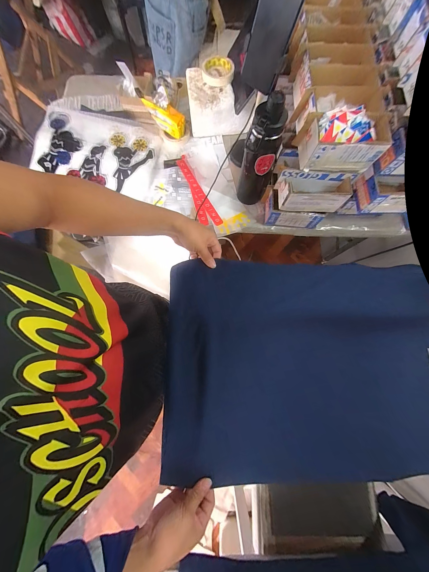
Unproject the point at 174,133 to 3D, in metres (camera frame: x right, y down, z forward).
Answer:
(-0.134, -0.516, 0.670)

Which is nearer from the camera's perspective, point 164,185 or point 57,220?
point 57,220

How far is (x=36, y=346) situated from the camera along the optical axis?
6.32 inches

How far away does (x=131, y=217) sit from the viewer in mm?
362

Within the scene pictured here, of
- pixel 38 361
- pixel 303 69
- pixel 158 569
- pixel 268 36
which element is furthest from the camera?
pixel 303 69

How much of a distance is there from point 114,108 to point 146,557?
117.0 centimetres

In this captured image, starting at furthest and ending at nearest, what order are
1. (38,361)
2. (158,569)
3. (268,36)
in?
(268,36) > (158,569) > (38,361)

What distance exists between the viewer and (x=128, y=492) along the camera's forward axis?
1.114m

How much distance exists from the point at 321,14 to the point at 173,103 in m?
0.450

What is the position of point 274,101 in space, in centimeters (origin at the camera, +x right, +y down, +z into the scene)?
(11.6, -35.5, 38.1)

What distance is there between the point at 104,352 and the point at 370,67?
31.08 inches

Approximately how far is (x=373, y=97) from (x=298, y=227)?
0.313 meters

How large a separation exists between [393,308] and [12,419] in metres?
0.611

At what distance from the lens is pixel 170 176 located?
65.2 centimetres

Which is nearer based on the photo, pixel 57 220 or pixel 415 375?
pixel 57 220

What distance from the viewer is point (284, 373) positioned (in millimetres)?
453

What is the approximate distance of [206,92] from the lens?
0.595 metres

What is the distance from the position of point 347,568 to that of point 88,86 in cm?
156.3

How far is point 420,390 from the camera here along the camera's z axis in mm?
406

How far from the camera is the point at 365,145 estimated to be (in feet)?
1.334

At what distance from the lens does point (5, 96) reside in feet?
4.734

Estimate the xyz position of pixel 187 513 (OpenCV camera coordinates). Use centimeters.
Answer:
(-4.4, 36.7, 32.0)

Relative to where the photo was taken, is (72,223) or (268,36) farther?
(268,36)
